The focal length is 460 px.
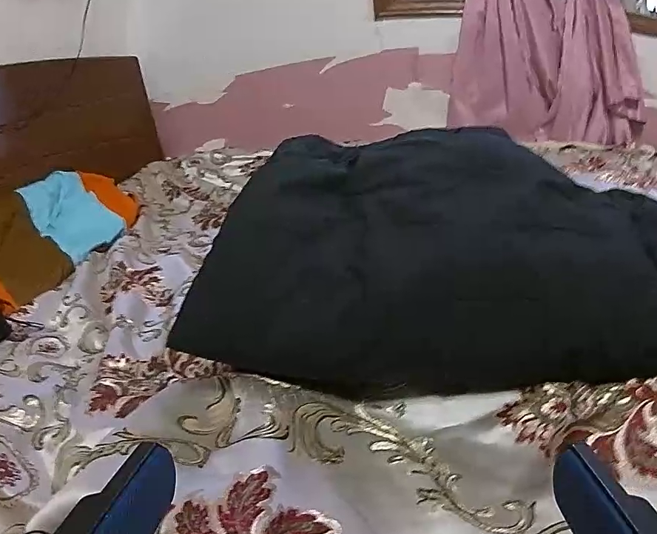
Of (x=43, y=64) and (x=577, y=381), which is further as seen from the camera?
(x=43, y=64)

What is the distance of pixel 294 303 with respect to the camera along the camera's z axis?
313 mm

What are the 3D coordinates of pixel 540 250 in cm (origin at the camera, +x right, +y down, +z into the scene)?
(15.1, -1.4, 30.4)

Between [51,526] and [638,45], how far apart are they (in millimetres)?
1809

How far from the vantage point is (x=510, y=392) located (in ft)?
1.041

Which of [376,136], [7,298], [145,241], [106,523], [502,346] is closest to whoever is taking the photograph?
[106,523]

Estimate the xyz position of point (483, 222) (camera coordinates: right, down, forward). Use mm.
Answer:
(114, -35, 327)

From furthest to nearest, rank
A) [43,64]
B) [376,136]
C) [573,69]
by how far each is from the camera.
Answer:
[376,136]
[573,69]
[43,64]

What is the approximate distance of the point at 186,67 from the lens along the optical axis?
4.986 feet

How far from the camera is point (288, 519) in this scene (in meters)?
0.217

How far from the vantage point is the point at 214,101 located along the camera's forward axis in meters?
1.558

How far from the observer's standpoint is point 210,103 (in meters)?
1.562

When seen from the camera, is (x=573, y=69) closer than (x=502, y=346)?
No

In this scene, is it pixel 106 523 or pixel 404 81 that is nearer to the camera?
pixel 106 523

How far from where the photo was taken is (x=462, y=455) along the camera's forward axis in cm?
28.5

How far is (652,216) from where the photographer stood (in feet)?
1.271

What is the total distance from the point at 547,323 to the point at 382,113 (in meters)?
1.306

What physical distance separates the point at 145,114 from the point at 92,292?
42.21 inches

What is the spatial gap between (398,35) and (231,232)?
1288mm

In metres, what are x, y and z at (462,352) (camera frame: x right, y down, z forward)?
(0.091, 0.058, 0.300)

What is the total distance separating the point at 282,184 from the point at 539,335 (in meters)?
0.244

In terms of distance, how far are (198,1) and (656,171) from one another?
1.578 meters

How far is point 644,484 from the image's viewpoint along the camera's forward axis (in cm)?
21.4
